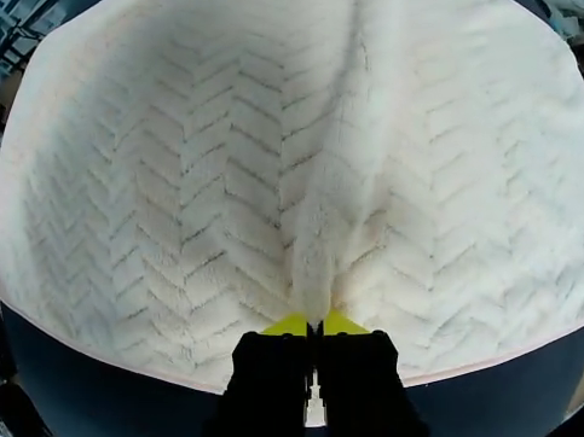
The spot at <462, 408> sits 9.5 cm from the camera.
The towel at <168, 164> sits 12.3 cm from the camera.
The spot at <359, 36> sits 11.7 cm from the camera.
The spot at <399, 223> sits 10.8 cm from the camera.
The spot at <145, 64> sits 13.7 cm from the camera.
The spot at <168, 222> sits 11.9 cm from the camera.
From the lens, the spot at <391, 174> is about 11.1 cm away.
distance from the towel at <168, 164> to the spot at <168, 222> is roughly 3.1 cm
